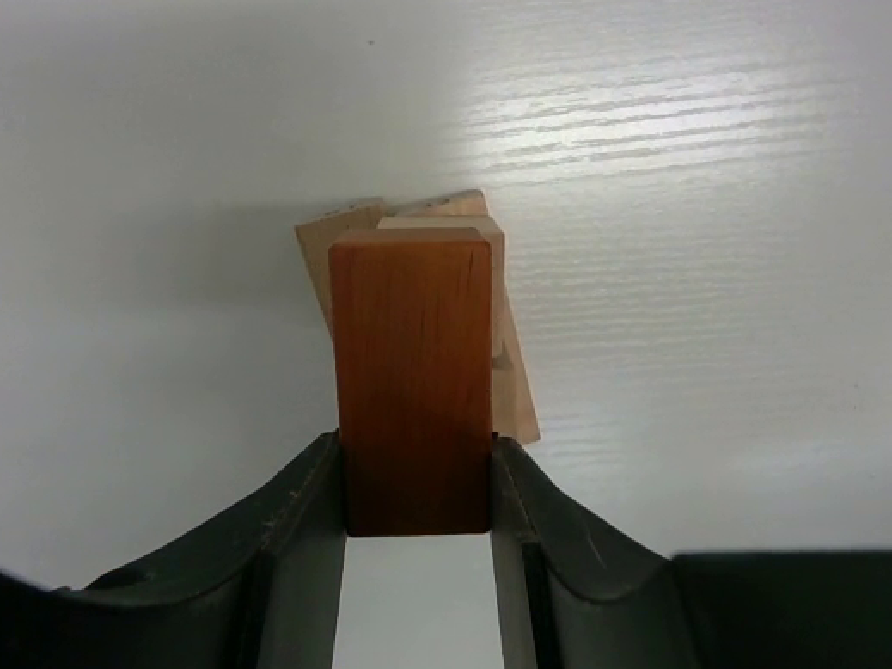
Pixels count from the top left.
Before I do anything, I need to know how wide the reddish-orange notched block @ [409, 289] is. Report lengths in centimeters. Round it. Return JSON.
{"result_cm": 3}
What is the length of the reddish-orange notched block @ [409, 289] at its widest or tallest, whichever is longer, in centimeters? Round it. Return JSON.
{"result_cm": 6}
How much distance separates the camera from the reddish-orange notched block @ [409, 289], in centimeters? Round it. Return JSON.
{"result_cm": 13}
